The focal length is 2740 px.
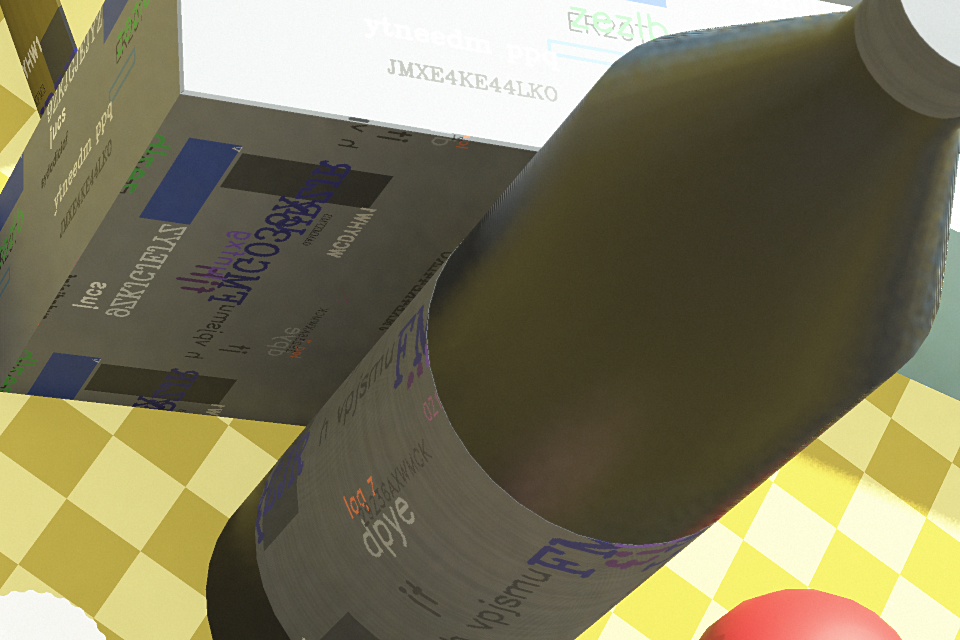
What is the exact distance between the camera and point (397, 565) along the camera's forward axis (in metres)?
0.651

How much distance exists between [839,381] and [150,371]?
9.67 inches

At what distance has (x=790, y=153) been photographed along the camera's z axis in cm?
52.8

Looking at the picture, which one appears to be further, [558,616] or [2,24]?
[2,24]

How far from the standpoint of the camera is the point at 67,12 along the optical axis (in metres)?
0.766

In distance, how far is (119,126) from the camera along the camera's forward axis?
0.663 metres

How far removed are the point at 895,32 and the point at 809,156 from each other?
3.3 cm

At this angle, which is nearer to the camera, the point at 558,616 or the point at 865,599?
the point at 558,616

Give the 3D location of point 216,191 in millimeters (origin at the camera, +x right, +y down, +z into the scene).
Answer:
(-63, -31, 658)

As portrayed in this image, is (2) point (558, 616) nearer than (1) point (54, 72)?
Yes

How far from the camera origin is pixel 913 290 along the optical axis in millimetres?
553

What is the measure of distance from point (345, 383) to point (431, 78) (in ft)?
0.269

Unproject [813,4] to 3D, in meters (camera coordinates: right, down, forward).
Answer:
(0.087, -0.082, 0.713)

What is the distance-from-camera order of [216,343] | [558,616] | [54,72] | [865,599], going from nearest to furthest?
[558,616] → [216,343] → [54,72] → [865,599]

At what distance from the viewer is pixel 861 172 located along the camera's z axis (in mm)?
526

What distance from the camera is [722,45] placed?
0.551m

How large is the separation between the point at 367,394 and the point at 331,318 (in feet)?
0.245

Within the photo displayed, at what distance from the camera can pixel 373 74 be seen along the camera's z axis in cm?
64.3

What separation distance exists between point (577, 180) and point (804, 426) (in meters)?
0.071

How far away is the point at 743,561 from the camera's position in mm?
821

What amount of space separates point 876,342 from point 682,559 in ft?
0.875

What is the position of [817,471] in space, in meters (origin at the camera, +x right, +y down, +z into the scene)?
(0.105, 0.047, 0.848)

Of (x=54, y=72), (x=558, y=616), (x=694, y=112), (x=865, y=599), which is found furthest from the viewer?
(x=865, y=599)
